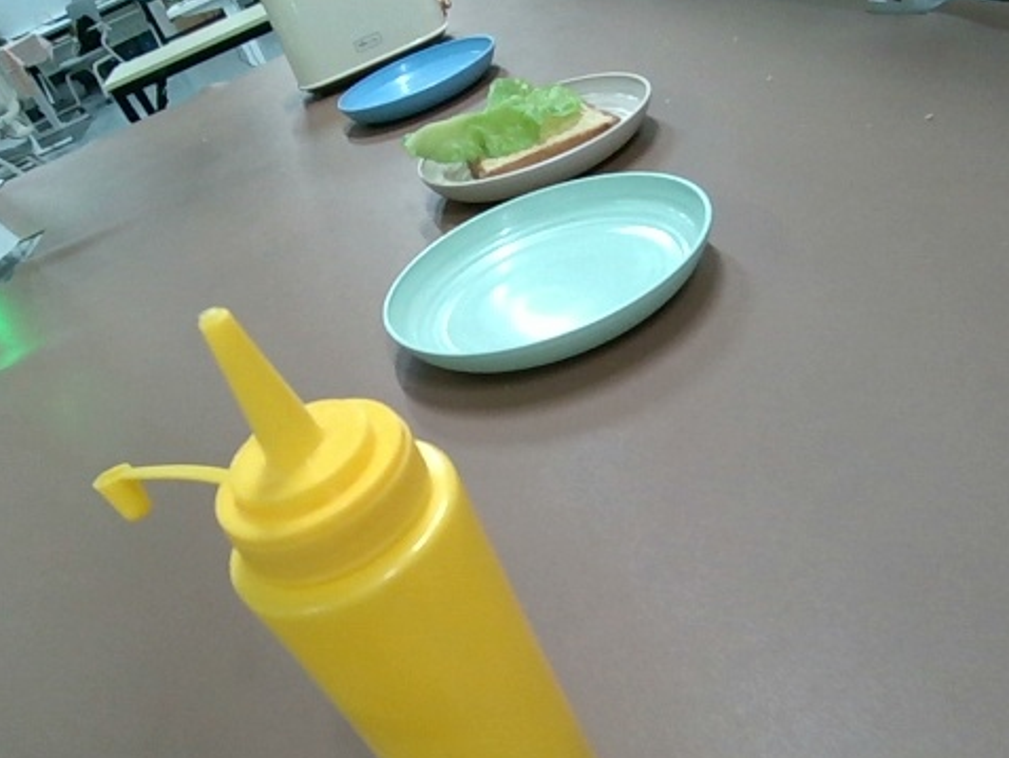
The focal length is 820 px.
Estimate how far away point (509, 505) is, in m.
0.357
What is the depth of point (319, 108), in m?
1.105
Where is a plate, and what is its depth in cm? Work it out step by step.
Pixel: (558, 269)
Edge pixels: (388, 335), (710, 214)
Apparent span = sqrt((710 - 388)^2 + (335 - 214)^2) = 344 px
Actual span ≈ 19.2 cm
Distance from the camera = focal length * actual span / apparent span = 820 * 19.2 / 344 = 45.8 cm
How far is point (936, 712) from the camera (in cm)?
22.9
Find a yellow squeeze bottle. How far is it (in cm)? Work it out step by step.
Pixel: (366, 562)
Edge pixels: (313, 676), (477, 517)
Apparent span = sqrt((477 - 313)^2 + (676 - 517)^2) = 228 px
Actual span ≈ 4.2 cm
Distance from the camera = focal length * actual span / apparent span = 820 * 4.2 / 228 = 15.1 cm
